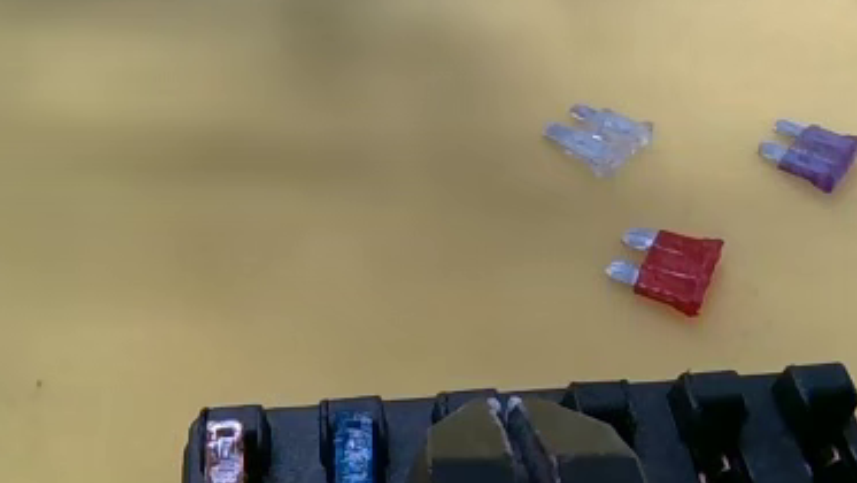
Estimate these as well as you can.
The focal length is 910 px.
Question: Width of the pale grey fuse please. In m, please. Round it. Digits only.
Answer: 0.02

